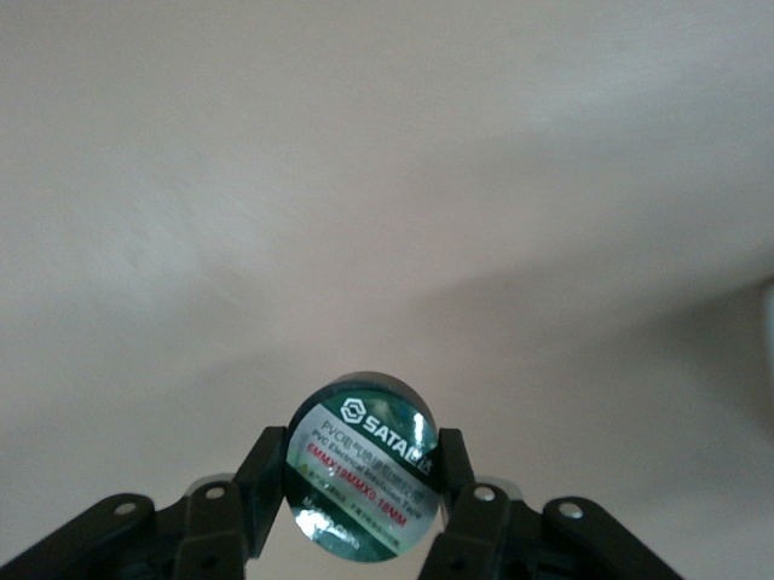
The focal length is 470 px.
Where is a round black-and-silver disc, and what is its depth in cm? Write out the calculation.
Pixel: (363, 465)
Edges: (284, 474), (438, 462)
Size in pixels = √((438 - 284)² + (474 - 462)²) = 154 px
Actual size ≈ 4.6 cm
Distance = focal length · actual size / size in pixels = 470 · 4.6 / 154 = 14.0 cm
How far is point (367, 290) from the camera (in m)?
0.288
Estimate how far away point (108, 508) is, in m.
0.106
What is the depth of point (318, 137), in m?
0.271
